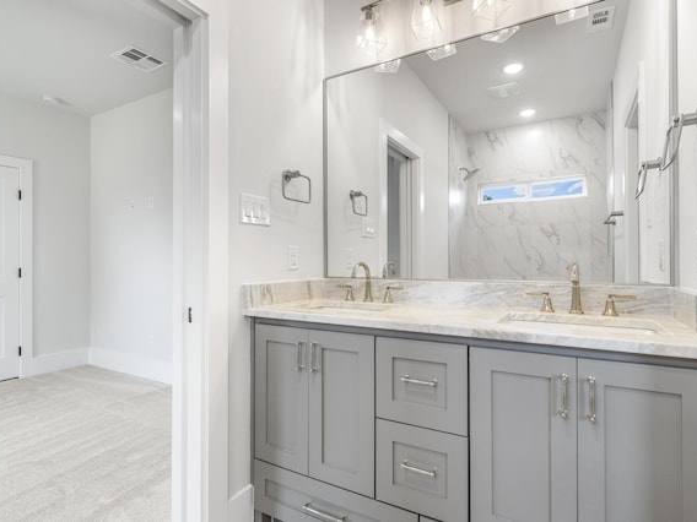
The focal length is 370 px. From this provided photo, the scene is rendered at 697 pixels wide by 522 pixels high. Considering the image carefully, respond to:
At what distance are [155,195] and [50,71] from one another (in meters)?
1.21

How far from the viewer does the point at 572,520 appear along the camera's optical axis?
3.21ft

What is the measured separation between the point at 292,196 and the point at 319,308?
0.58 m

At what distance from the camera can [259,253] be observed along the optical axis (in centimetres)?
168

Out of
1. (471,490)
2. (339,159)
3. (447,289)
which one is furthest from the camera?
(339,159)

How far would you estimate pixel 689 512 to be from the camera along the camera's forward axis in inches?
33.8

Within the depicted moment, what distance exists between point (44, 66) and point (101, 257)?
1847 millimetres

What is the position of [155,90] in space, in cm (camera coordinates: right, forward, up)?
(-180, 352, 159)

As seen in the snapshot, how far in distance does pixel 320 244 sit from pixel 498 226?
95 cm

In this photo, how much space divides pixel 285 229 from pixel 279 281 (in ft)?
0.85

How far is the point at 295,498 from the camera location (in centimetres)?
149

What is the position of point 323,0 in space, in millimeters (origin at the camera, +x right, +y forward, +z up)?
(-141, 2113, 1476)

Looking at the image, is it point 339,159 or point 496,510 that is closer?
point 496,510

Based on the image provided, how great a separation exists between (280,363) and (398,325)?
0.57 metres

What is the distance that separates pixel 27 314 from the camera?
12.3 feet

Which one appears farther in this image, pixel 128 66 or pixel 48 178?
pixel 48 178

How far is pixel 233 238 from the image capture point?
1.55 meters

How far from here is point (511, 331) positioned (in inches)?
41.9

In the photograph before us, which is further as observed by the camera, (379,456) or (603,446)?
(379,456)

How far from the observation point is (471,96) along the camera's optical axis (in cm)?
177

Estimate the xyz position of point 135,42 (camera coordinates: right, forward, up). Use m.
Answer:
(-1.53, 2.73, 1.58)

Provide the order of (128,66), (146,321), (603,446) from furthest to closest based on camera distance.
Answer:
(146,321)
(128,66)
(603,446)

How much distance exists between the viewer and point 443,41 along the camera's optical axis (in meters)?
1.88
